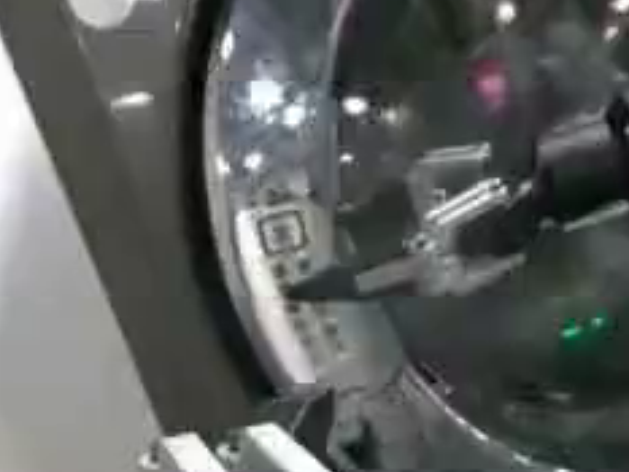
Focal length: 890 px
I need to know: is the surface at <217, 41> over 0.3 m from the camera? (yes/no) Yes.
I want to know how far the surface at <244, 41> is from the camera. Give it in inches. 20.3 in.
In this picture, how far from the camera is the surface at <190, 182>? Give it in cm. 53.2 cm.
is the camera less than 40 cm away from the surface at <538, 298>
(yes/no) No.
